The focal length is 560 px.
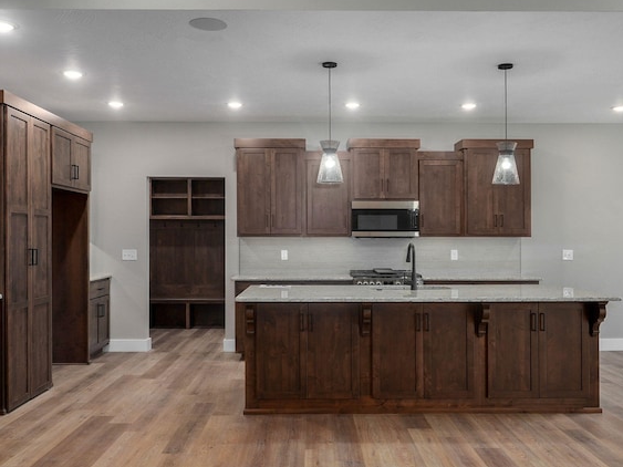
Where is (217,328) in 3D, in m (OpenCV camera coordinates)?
(-1.32, 1.32, 7.92)

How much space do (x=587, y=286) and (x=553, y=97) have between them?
2.38 m

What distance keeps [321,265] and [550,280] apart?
2.64 metres

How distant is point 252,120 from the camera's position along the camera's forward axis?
6278 mm

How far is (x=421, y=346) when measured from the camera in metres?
4.01

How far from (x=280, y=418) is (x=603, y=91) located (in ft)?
13.0

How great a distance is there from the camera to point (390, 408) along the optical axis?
13.2ft

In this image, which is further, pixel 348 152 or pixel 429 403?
pixel 348 152

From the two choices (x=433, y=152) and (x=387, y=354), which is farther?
(x=433, y=152)

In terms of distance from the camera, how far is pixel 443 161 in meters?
6.14

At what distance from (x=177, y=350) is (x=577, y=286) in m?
4.62

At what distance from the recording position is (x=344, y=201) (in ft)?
20.1

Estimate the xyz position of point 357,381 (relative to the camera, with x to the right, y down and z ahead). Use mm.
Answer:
(331, 1050, 4010)

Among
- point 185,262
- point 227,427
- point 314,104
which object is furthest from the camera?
point 185,262

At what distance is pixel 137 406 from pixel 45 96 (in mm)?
3063

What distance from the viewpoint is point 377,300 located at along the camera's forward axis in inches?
149

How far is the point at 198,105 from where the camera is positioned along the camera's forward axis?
559cm

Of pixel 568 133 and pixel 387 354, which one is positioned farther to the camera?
pixel 568 133

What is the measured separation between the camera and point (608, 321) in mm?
6415

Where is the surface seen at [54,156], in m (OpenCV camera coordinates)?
(-2.17, -0.65, 4.79)

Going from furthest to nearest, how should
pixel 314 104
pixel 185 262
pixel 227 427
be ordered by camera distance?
pixel 185 262, pixel 314 104, pixel 227 427

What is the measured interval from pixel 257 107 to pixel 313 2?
253 cm

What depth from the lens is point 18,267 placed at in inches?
164
